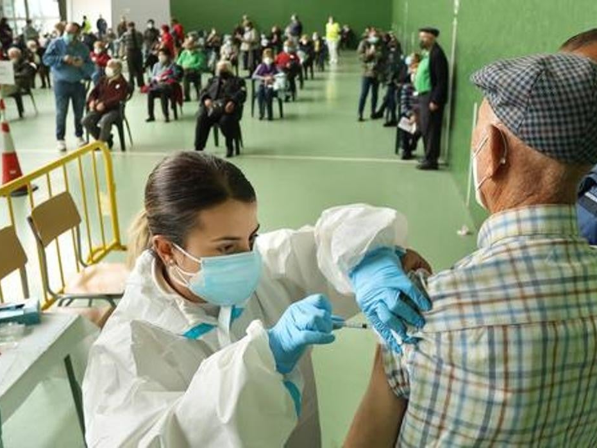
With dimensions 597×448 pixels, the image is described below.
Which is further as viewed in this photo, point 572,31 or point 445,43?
point 445,43

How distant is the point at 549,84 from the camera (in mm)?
815

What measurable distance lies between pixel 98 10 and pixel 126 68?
5.74 meters

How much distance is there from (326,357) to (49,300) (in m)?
1.53

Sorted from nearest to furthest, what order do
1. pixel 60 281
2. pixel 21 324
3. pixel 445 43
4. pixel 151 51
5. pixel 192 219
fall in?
pixel 192 219, pixel 21 324, pixel 60 281, pixel 445 43, pixel 151 51

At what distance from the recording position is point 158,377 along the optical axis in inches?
43.6

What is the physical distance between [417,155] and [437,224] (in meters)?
2.53

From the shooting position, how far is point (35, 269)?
413cm

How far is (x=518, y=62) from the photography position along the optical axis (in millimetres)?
863

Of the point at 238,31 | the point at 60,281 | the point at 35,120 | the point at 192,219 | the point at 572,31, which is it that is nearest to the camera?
the point at 192,219

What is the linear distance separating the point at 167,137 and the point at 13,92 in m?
3.27

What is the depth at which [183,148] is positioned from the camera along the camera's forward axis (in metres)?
7.53

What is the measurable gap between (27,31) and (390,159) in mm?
13988

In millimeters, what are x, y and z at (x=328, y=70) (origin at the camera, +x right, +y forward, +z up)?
(809, 16326, 4149)

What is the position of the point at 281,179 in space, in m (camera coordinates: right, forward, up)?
(-0.18, 6.21, 0.46)

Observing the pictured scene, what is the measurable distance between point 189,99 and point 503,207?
36.6 feet

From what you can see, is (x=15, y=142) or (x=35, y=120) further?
(x=35, y=120)

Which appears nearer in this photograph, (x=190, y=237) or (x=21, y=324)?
(x=190, y=237)

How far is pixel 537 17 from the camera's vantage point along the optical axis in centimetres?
349

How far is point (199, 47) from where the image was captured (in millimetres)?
13222

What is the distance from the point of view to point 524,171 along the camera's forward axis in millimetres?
873

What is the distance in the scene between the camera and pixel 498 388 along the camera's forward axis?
2.73ft

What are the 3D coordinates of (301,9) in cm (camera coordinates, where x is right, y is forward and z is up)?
(8, 2056, 733)
